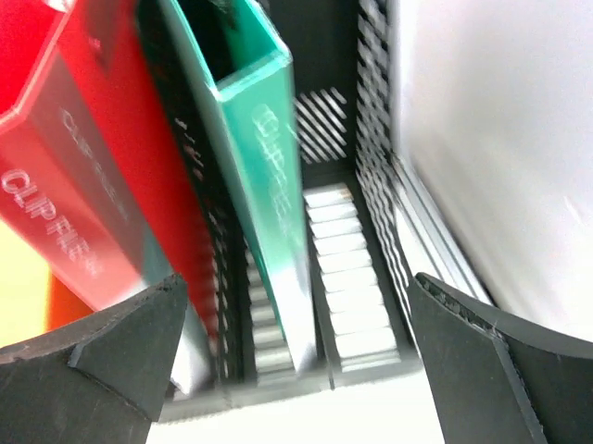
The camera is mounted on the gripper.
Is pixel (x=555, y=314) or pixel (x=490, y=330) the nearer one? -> From the camera's viewpoint, the closer of pixel (x=555, y=314) and pixel (x=490, y=330) is pixel (x=490, y=330).
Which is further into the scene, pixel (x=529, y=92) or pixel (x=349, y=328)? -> Of pixel (x=529, y=92) and pixel (x=349, y=328), the camera is farther from pixel (x=349, y=328).
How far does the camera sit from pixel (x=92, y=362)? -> Pixel (x=92, y=362) has a depth from the camera of 81 mm.
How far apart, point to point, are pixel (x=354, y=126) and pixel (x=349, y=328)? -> In the real scene, pixel (x=354, y=126) and pixel (x=349, y=328) are separated by 207 mm, point to point.
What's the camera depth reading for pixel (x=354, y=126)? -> The depth at pixel (x=354, y=126) is 382 mm.
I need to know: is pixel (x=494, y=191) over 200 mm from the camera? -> Yes.
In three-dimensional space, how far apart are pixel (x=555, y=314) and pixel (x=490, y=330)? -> In the real scene, pixel (x=555, y=314) and pixel (x=490, y=330) are separated by 309 mm, point to point.
